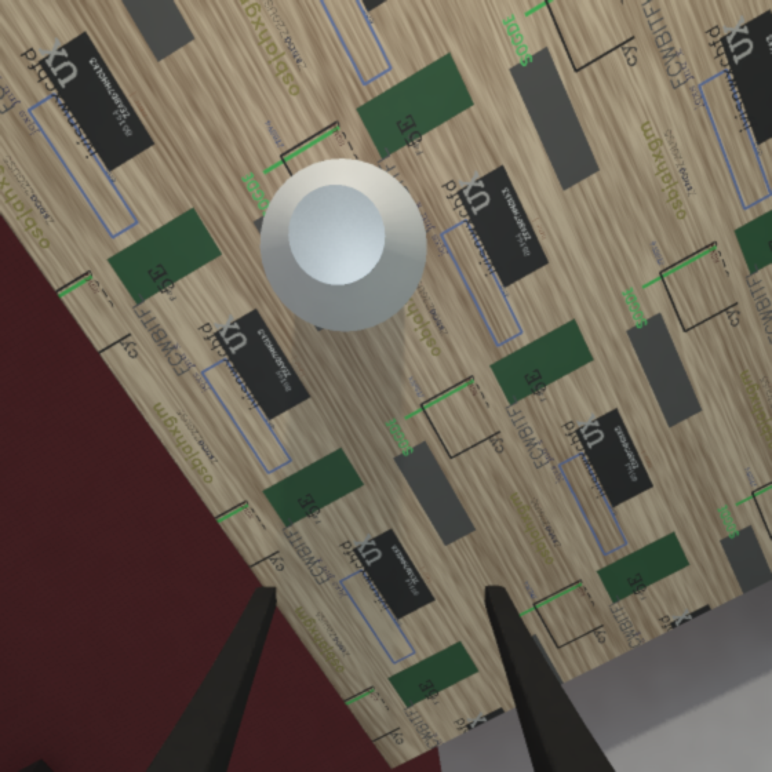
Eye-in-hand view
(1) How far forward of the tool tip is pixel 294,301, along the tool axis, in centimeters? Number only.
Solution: 5.7
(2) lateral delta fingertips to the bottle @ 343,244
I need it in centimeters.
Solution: left 1.1
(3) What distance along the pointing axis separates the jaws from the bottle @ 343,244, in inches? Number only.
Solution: 0.6
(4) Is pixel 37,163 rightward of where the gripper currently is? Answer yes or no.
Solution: no
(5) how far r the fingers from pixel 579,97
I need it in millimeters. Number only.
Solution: 308
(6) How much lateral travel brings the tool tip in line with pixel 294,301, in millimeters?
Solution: left 35
